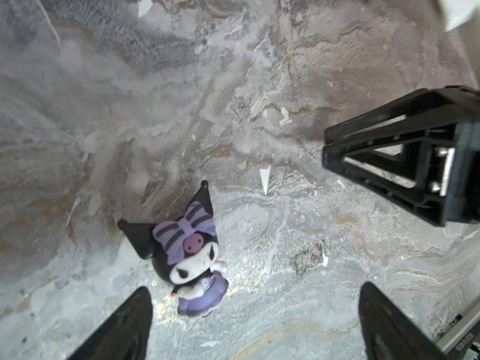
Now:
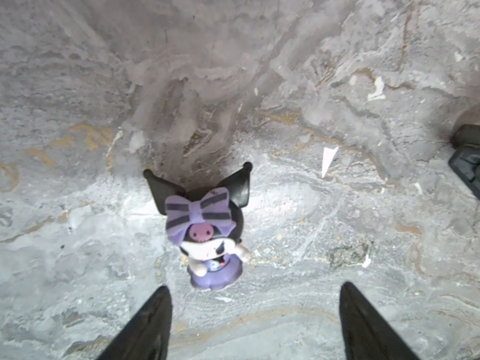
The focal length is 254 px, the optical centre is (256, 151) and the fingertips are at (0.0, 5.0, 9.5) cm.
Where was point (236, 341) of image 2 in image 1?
out of view
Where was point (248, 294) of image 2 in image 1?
[231, 329]
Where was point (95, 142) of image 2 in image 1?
[53, 215]
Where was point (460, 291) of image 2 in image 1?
[407, 264]
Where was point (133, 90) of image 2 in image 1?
[86, 159]
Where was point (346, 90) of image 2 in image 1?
[262, 121]
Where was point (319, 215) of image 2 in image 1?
[273, 228]
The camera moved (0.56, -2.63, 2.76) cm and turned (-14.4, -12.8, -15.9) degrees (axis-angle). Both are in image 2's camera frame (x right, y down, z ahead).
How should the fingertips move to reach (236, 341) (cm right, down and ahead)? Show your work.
Match in image 1: out of view, so can't triangulate
Depth: about 18.5 cm
Right of the camera: about -1.4 cm
Down from the camera: about 13.0 cm
Offset = (right, down, depth) - fingertips = (-1.4, 13.0, 18.5) - (0.0, 5.0, 9.5) = (-1.4, 8.0, 9.0) cm
Would closing now pinch that exact spot? no
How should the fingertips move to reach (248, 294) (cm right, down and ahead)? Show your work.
Match in image 1: (231, 329)
Lens distortion: small
Without the rotation = (231, 329) rotated by (14.4, 12.8, 15.9) degrees = (254, 241)
Parallax in y = 241 - 294 = -53 px
Pixels from centre = 241 - 151 = 90 px
Depth = (focal length * move down - pixels from centre * move ahead) / parallax = (254 * (-2.63) - 90 * 2.76) / (-53) = (-668.02 - 248.4) / (-53) = -916.42 / (-53) = 17.3 cm
Right of the camera: about -0.6 cm
Down from the camera: about 9.1 cm
Offset = (right, down, depth) - fingertips = (-0.6, 9.1, 17.3) - (0.0, 5.0, 9.5) = (-0.6, 4.1, 7.8) cm
Would closing now pinch that exact spot? no
